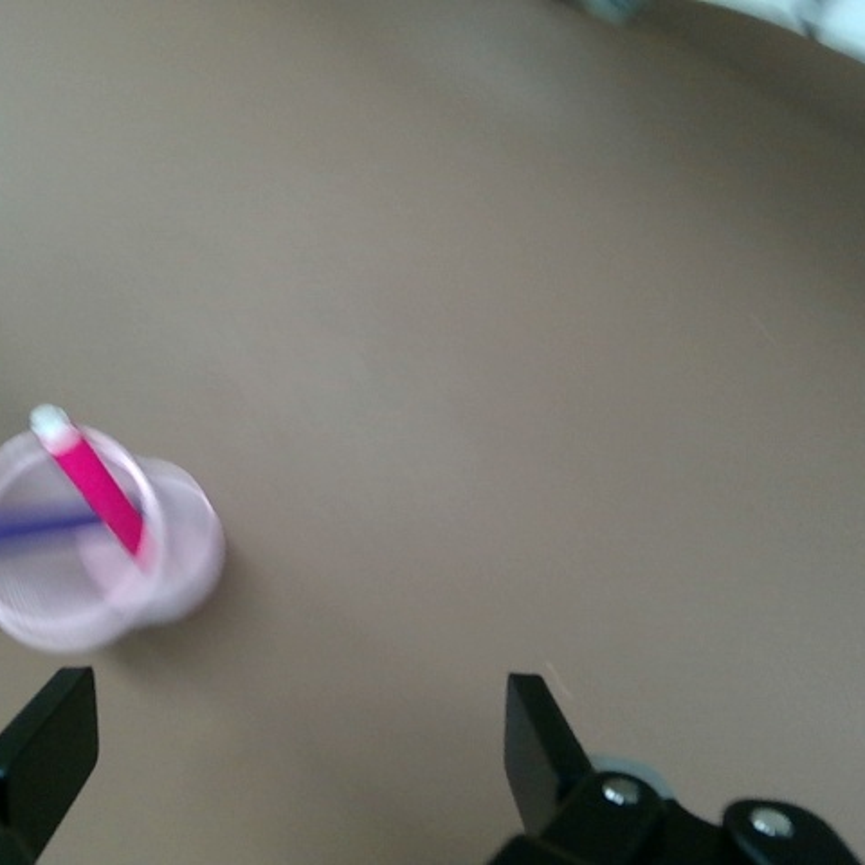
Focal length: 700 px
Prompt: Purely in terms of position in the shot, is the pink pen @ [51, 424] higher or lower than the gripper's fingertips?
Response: higher

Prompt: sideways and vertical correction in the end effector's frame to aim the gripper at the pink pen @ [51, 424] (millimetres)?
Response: left 123mm, up 47mm

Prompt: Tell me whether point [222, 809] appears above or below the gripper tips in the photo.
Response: below

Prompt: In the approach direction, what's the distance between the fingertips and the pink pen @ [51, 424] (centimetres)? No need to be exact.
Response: approx. 16cm

